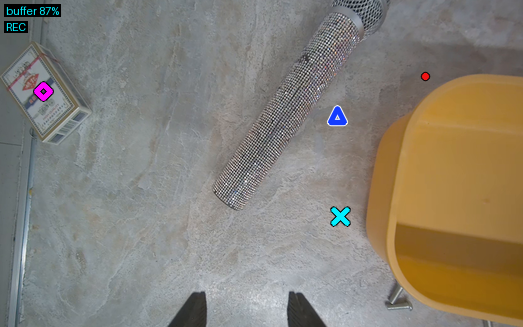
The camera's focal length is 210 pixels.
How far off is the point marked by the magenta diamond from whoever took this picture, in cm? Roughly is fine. 22
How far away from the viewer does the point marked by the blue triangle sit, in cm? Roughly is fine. 23
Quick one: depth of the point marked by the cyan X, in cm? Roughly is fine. 23
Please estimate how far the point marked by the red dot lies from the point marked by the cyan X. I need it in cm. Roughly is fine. 16
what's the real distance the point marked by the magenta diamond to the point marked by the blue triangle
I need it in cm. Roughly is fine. 32
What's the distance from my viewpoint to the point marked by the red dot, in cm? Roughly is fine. 23
